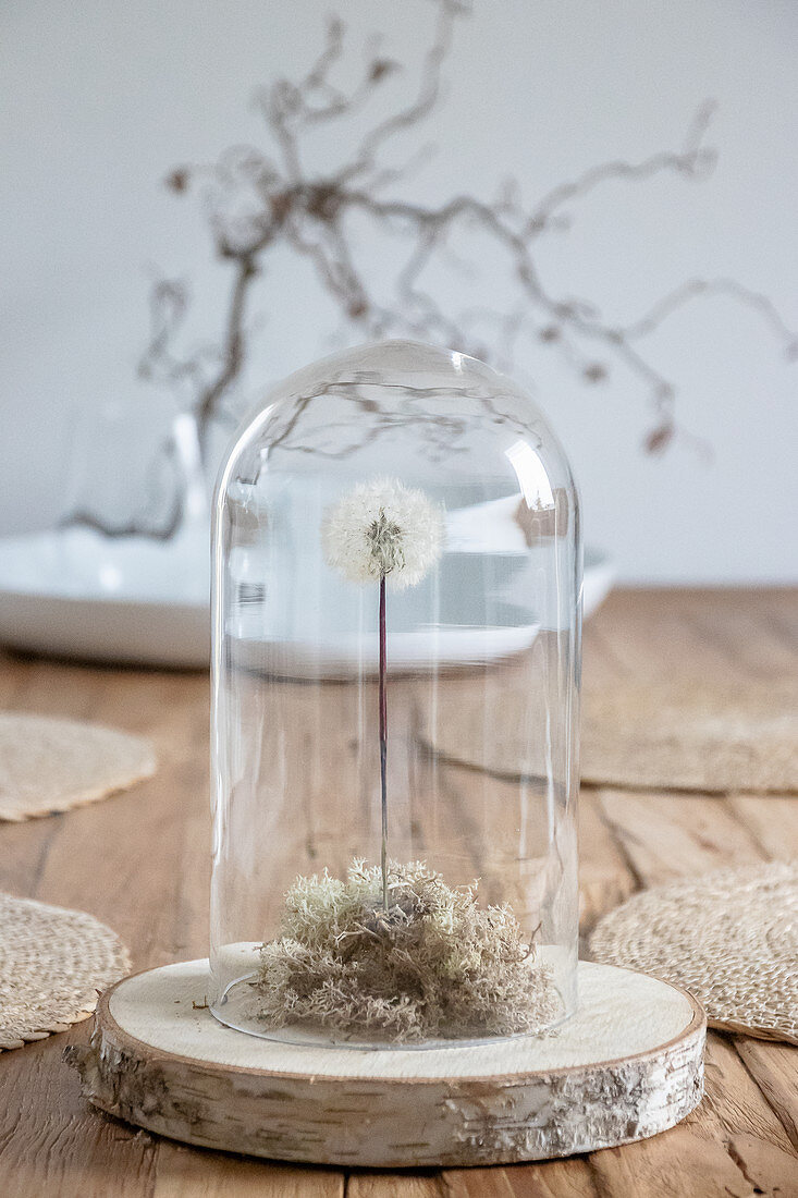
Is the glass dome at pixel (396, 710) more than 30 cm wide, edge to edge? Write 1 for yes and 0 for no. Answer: 0
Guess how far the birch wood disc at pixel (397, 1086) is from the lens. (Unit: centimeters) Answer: ~57.9 cm
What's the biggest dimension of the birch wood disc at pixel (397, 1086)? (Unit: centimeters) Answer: ~19.0 cm
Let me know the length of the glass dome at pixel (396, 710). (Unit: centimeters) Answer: ~23.8 cm
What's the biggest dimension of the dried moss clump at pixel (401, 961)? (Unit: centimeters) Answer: ~9.3 cm
